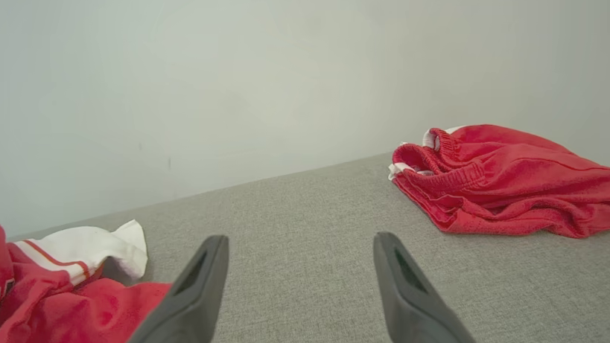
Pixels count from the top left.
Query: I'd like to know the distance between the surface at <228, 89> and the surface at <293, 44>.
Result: 0.116 m.
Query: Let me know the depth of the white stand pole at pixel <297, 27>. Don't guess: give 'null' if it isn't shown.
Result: null
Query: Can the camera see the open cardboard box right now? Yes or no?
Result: No.
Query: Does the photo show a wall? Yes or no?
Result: Yes.
